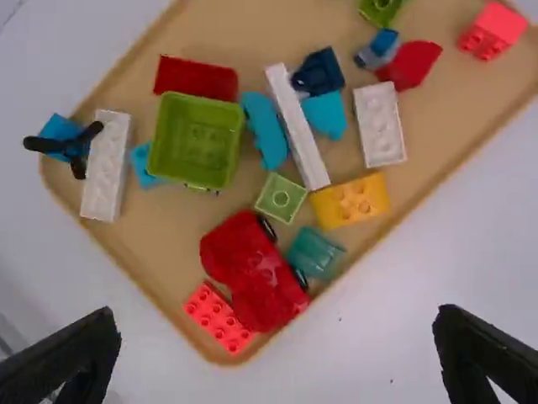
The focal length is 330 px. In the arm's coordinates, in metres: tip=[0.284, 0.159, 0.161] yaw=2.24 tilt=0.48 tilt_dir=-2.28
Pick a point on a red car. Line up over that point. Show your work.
Red car: at (253, 269)
Going straight down, the gripper lands at: (299, 250)
Error right in the image ≈ -0.037 m
Error up in the image ≈ -0.014 m
Image right, in the arm's axes = (cos(yaw), sin(yaw)) = (cos(2.24), sin(2.24)) = (-0.620, 0.784)
Image up, in the arm's axes = (-sin(yaw), cos(yaw)) = (-0.784, -0.620)
Move = error right × image right + error up × image up = -0.037 × (-0.620, 0.784) + (-0.014) × (-0.784, -0.620) = (0.034, -0.020) m
New position = tip + move = (0.284, 0.159) + (0.034, -0.020) = (0.318, 0.139) m
Length of the move = √(0.034² + (-0.020)²) = 0.039 m
Lined up already (within 0.02 m)? 0.039 ≥ 0.02, so no
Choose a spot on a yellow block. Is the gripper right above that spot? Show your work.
Yellow block: at (352, 203)
Going straight down, the gripper lands at: (299, 250)
Error right in the image ≈ 0.042 m
Error up in the image ≈ 0.038 m
Image right, in the arm's axes = (cos(yaw), sin(yaw)) = (cos(2.24), sin(2.24)) = (-0.620, 0.784)
Image up, in the arm's axes = (-sin(yaw), cos(yaw)) = (-0.784, -0.620)
Move = error right × image right + error up × image up = 0.042 × (-0.620, 0.784) + 0.038 × (-0.784, -0.620) = (-0.056, 0.009) m
New position = tip + move = (0.284, 0.159) + (-0.056, 0.009) = (0.228, 0.168) m
Length of the move = √((-0.056)² + 0.009²) = 0.057 m
Lined up (within 0.02 m)? 0.057 ≥ 0.02, so no
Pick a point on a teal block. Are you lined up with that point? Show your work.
Teal block: at (315, 253)
Going straight down, the gripper lands at: (299, 250)
Error right in the image ≈ 0.012 m
Error up in the image ≈ -0.002 m
Image right, in the arm's axes = (cos(yaw), sin(yaw)) = (cos(2.24), sin(2.24)) = (-0.620, 0.784)
Image up, in the arm's axes = (-sin(yaw), cos(yaw)) = (-0.784, -0.620)
Move = error right × image right + error up × image up = 0.012 × (-0.620, 0.784) + (-0.002) × (-0.784, -0.620) = (-0.006, 0.011) m
New position = tip + move = (0.284, 0.159) + (-0.006, 0.011) = (0.278, 0.170) m
Length of the move = √((-0.006)² + 0.011²) = 0.013 m
Lined up (within 0.02 m)? 0.013 < 0.02, so yes
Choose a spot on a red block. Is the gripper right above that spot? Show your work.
Red block: at (220, 318)
Going straight down, the gripper lands at: (299, 250)
Error right in the image ≈ -0.069 m
Error up in the image ≈ -0.060 m
Image right, in the arm's axes = (cos(yaw), sin(yaw)) = (cos(2.24), sin(2.24)) = (-0.620, 0.784)
Image up, in the arm's axes = (-sin(yaw), cos(yaw)) = (-0.784, -0.620)
Move = error right × image right + error up × image up = -0.069 × (-0.620, 0.784) + (-0.060) × (-0.784, -0.620) = (0.090, -0.017) m
New position = tip + move = (0.284, 0.159) + (0.090, -0.017) = (0.374, 0.142) m
Length of the move = √(0.090² + (-0.017)²) = 0.092 m
Lined up (within 0.02 m)? 0.092 ≥ 0.02, so no
